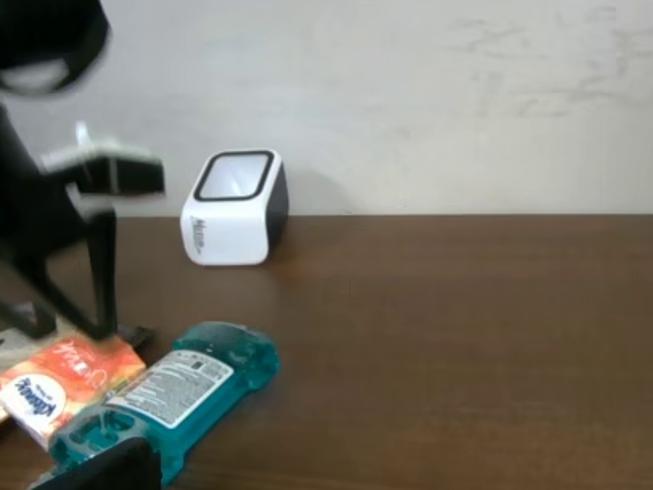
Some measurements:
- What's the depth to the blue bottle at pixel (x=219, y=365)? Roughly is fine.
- 34 cm
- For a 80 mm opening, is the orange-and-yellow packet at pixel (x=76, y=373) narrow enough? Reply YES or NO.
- YES
